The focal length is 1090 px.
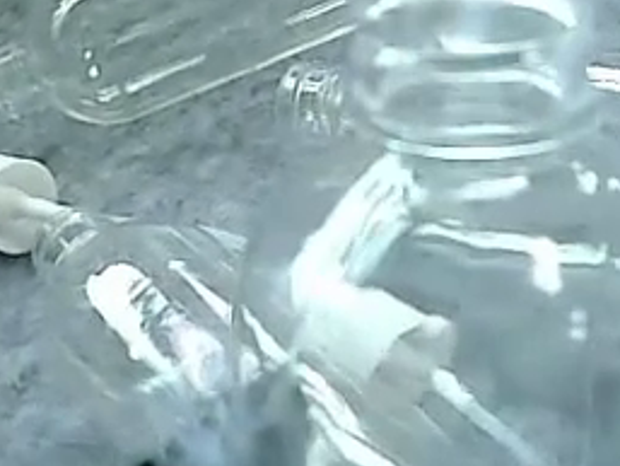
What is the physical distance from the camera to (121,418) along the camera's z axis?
22.8 cm

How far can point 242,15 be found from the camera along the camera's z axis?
312 millimetres

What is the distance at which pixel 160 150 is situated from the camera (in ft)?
0.924

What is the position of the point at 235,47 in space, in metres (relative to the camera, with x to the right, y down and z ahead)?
(-0.021, -0.052, 0.303)

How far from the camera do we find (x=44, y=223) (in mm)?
261

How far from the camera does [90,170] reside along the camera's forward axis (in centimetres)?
28.3

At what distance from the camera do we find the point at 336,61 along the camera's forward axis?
28.9 centimetres

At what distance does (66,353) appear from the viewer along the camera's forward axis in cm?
24.3

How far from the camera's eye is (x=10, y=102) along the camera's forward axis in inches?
11.21

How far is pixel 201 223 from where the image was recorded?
261mm
